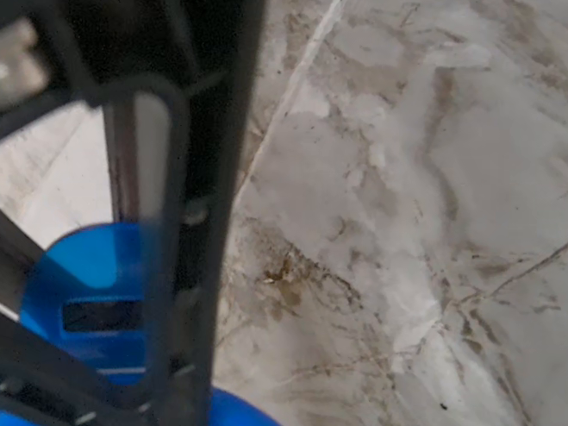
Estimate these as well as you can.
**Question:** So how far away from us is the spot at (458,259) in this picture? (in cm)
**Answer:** 28.3 centimeters.

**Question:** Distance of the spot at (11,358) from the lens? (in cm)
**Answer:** 6.8 centimeters.

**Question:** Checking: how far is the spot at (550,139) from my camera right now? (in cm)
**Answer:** 31.2 centimeters.

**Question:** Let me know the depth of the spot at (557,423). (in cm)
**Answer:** 27.0 centimeters.

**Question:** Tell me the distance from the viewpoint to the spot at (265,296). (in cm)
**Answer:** 25.8 centimeters.

